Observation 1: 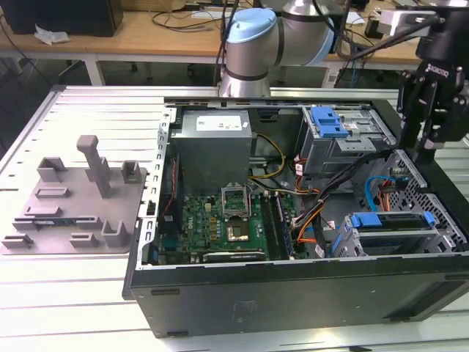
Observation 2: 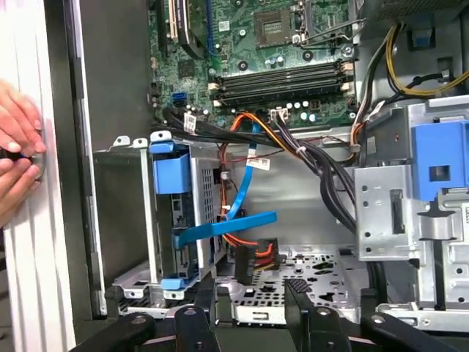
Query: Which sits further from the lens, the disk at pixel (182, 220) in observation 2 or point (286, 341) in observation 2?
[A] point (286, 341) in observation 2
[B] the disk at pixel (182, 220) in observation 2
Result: [B]
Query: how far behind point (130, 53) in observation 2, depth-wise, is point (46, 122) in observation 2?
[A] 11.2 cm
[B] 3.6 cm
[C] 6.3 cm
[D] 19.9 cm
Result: [A]
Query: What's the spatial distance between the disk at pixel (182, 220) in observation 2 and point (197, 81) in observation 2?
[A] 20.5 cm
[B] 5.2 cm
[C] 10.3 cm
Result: [A]
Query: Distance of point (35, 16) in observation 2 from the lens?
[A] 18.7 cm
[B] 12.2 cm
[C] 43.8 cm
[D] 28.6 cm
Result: [C]
